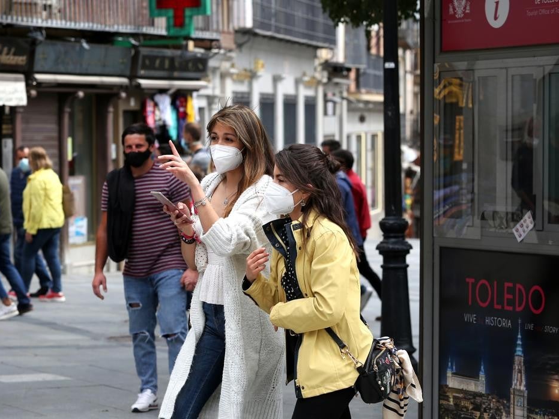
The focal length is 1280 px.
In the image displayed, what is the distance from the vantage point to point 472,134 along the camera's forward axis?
6.53 metres

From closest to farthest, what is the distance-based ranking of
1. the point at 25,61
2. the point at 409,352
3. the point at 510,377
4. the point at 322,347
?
the point at 322,347
the point at 510,377
the point at 409,352
the point at 25,61

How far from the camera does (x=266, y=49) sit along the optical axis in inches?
1229

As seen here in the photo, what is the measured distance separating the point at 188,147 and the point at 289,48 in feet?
69.1

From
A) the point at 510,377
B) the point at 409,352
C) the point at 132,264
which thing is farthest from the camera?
the point at 409,352

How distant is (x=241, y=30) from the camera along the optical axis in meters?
28.3

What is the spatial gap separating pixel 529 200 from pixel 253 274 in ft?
5.96

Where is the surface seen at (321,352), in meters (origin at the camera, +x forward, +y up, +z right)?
(4.93, -0.55, 0.16)

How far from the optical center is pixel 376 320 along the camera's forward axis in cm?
1333

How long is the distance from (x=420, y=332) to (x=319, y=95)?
30.1 meters

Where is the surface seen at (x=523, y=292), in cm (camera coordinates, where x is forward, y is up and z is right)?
(627, -41, 120)

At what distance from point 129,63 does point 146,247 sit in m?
13.9

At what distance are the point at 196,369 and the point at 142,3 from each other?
54.7 ft

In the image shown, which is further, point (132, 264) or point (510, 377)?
point (132, 264)

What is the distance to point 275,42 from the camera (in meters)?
31.7

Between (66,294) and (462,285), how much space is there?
10.1 metres

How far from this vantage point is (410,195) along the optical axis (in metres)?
44.7

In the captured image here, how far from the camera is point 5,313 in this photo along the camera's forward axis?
515 inches

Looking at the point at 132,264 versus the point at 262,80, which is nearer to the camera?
the point at 132,264

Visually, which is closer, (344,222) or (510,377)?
(344,222)

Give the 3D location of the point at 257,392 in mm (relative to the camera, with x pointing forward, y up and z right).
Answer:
(5654, -809, -98)

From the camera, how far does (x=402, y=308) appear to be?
930 cm

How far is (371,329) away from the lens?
12.7 metres
